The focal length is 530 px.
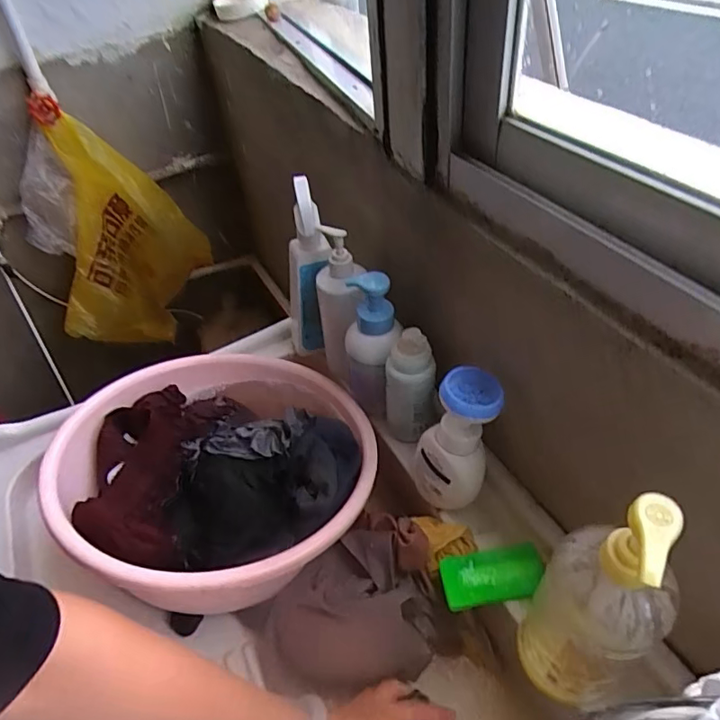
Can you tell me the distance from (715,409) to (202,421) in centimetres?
59.4

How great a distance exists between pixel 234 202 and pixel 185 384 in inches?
32.35

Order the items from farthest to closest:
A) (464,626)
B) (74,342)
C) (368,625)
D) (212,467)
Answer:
(74,342) → (212,467) → (464,626) → (368,625)

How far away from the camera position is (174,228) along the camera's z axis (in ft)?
4.232

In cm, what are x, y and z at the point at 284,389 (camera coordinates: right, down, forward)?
(-11.1, 4.3, 77.9)

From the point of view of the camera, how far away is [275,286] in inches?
57.69

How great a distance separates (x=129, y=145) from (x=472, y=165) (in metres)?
0.996

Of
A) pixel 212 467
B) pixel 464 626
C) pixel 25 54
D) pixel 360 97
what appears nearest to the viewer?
pixel 464 626

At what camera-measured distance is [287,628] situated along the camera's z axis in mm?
533

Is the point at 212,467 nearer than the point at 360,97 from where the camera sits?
Yes

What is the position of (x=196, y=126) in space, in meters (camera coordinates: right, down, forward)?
(-0.423, -0.605, 1.360)

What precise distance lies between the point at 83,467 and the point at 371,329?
1.263ft

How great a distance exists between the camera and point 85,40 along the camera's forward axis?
3.680 ft

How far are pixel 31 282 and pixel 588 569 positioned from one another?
1427mm

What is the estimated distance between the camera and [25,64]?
3.599 ft

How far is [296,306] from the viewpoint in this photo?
31.98 inches

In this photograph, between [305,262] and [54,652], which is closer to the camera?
[54,652]

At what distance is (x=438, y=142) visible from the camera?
48.4 centimetres

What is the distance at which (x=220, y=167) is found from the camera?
1.403 metres

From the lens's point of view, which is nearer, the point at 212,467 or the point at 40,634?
the point at 40,634

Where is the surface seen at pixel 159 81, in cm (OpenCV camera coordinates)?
(-49.0, -68.2, 128.5)

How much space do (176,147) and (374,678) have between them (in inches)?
51.36

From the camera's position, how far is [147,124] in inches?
52.33
